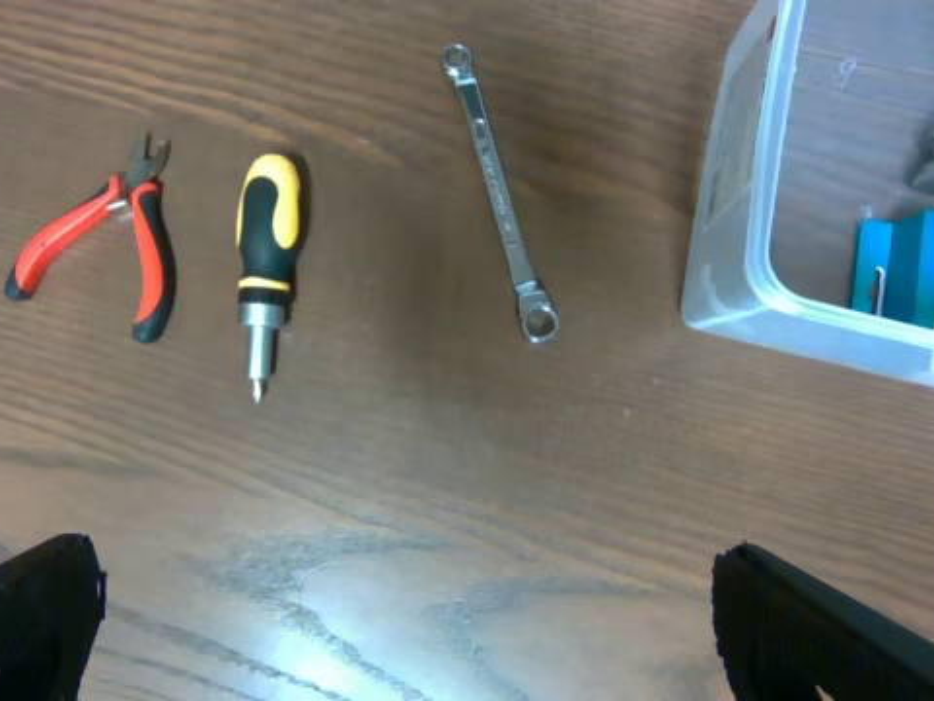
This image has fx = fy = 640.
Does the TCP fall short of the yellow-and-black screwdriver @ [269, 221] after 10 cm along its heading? Yes.
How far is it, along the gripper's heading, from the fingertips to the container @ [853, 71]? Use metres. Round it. Along where the gripper points, the separation between its tips and the container @ [853, 71] is 0.29 m.
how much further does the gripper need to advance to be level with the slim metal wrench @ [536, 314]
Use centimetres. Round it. In the pointing direction, the distance still to close between the jaws and the slim metal wrench @ [536, 314] is 22 cm.
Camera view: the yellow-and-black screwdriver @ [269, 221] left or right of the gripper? For alignment with the yellow-and-black screwdriver @ [269, 221], the direction of travel is left.
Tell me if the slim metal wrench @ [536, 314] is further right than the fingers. Yes.
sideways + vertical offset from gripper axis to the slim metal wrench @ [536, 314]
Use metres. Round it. The in-plane displacement from the gripper axis to the slim metal wrench @ [536, 314] amounts to 0.06 m right and 0.05 m down.
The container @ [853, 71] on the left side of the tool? No.
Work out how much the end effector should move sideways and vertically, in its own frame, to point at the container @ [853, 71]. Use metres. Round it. Aligning the claw with the container @ [853, 71] in the gripper's frame takes 0.24 m right and 0.06 m up.
